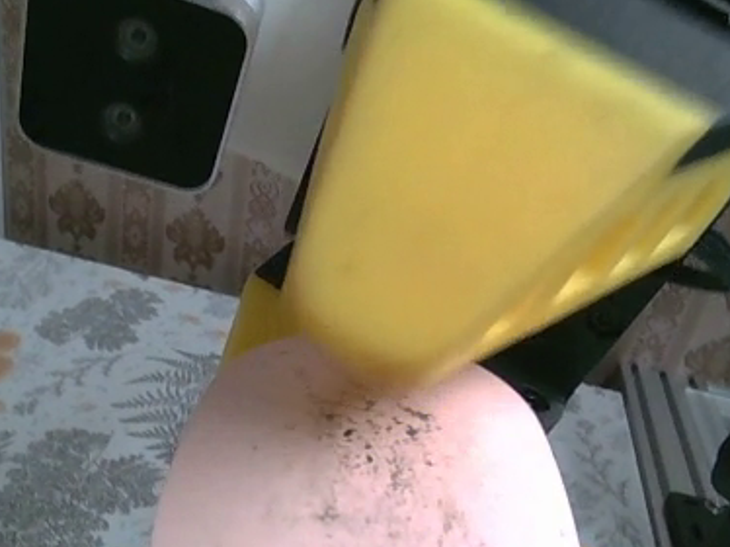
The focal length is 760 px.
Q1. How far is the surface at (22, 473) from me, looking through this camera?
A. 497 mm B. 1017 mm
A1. A

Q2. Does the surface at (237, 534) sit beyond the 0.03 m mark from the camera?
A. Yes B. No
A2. A

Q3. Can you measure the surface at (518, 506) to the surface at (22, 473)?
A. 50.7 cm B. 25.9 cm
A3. A

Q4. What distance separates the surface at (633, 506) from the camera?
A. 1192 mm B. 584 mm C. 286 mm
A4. B

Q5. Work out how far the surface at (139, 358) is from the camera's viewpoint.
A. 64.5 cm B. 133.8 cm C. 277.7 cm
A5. A

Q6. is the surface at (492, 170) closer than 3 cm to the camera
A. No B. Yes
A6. A

